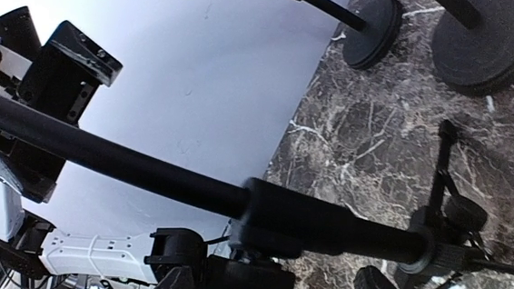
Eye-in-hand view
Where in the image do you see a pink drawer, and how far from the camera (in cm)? Not in the image.
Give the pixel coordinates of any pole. (327,224)
